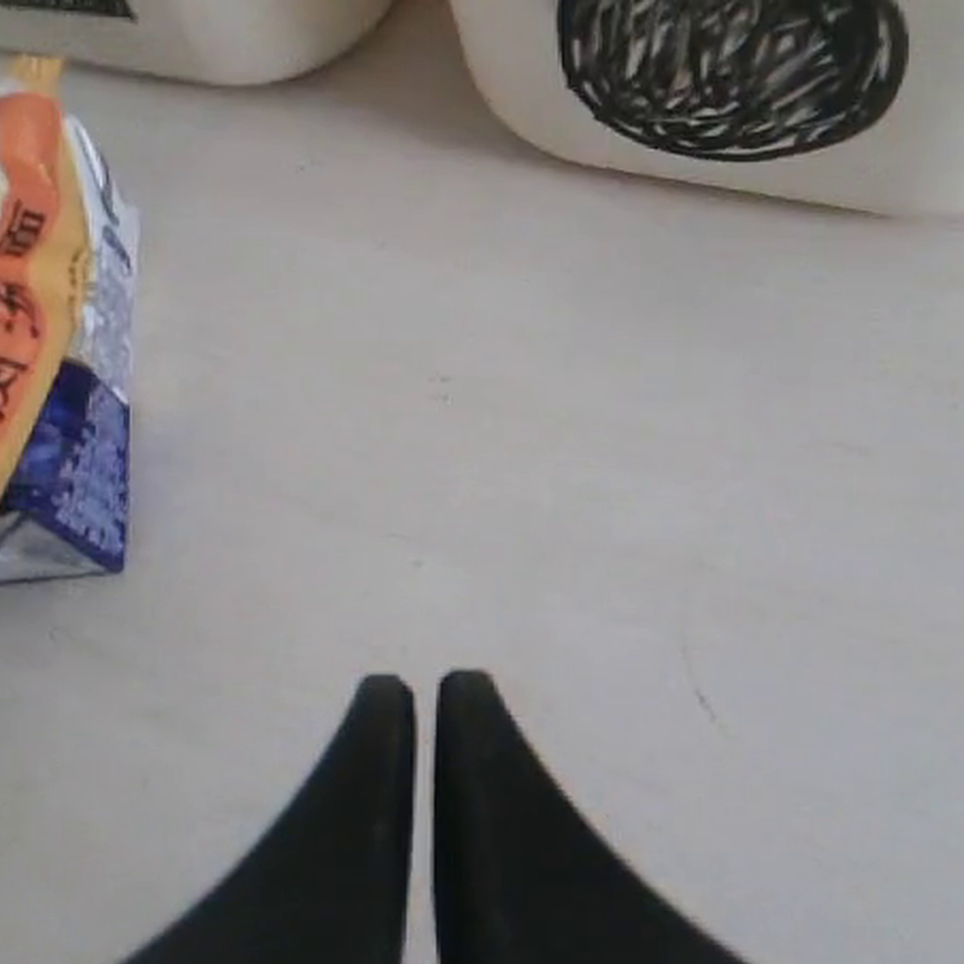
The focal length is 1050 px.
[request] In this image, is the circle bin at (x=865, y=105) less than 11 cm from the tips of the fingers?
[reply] No
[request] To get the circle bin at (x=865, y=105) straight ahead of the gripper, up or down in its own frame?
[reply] Up
